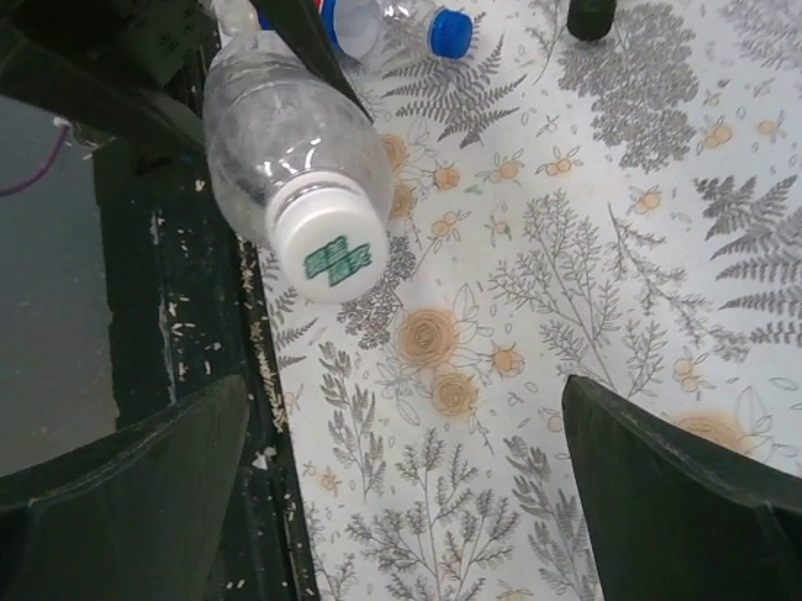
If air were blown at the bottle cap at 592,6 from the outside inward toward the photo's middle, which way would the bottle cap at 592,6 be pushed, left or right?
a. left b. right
a. left
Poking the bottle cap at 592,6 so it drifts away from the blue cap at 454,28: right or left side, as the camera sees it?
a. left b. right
a. left
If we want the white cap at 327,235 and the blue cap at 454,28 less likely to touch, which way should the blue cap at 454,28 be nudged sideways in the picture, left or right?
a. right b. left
a. right
